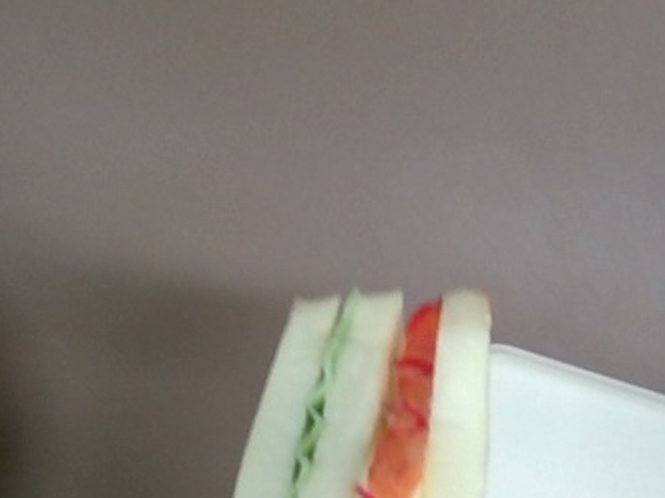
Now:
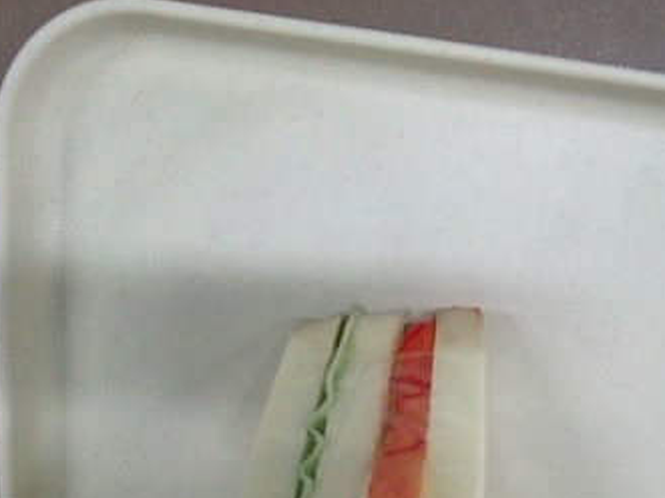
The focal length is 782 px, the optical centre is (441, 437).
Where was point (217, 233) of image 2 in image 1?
[510, 436]
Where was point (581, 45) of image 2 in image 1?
out of view
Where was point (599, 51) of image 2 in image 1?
out of view
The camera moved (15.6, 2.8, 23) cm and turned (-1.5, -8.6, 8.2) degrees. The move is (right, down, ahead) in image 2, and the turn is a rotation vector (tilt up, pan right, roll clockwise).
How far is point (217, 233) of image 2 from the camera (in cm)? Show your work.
In image 1: (510, 436)
Lens distortion: small
Corrected for the turn = (510, 436) rotated by (1.5, 8.6, -8.2) degrees = (628, 397)
Parallax in x = 628 - 217 = 411 px
Pixels from centre = 628 - 441 = 187 px
Depth = (focal length * move right - pixels from centre * move ahead) / parallax = (782 * 15.6 - 187 * 23) / 411 = (12199.2 - 4301) / 411 = 7898.2 / 411 = 19.2 cm
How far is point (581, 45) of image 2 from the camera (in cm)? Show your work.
In image 1: out of view, so can't triangulate
Depth: about 17.9 cm
